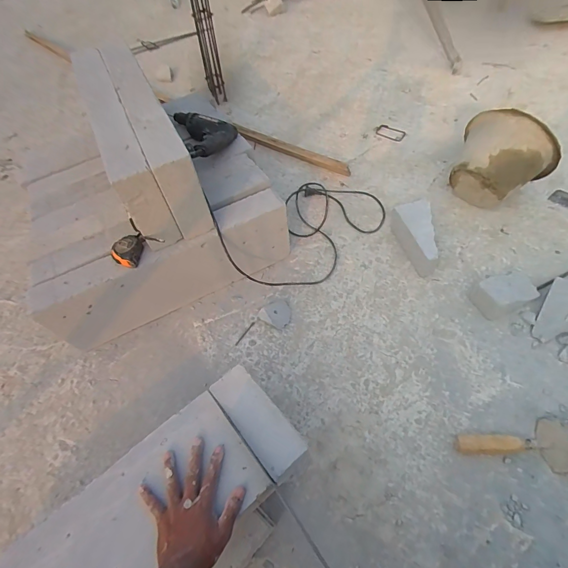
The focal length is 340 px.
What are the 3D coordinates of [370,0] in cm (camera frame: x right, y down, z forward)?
(48.3, -158.5, 191.3)

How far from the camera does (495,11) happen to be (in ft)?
5.527

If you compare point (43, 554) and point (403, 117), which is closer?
point (43, 554)

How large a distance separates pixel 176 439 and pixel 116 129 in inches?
23.13

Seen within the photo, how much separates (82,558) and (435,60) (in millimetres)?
1976

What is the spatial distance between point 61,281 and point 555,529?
3.396 feet

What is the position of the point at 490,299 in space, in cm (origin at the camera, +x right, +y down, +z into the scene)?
(46.8, 3.6, 77.6)

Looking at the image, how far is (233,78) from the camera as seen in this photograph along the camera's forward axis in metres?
1.584

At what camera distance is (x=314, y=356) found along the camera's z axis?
80.8cm

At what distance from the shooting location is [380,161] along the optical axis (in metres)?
1.199

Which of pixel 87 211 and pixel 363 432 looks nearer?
pixel 363 432

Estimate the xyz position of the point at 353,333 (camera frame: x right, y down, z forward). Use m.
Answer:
(0.168, 0.121, 0.830)

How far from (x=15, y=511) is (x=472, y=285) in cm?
111.8

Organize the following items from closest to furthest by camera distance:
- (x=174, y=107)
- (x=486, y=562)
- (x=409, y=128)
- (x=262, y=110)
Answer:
(x=486, y=562)
(x=174, y=107)
(x=409, y=128)
(x=262, y=110)

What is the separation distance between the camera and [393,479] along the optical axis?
64.7cm

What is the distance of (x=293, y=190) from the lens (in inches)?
45.21

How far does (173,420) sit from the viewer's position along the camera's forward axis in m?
0.613

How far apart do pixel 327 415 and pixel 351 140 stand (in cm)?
99.6

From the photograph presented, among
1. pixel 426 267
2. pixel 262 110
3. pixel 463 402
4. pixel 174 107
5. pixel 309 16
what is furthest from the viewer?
pixel 309 16

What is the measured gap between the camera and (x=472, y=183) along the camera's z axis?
94.3cm

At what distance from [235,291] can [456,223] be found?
2.199 feet

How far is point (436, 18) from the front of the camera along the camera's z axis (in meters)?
1.369

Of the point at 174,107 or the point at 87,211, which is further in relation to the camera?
the point at 174,107
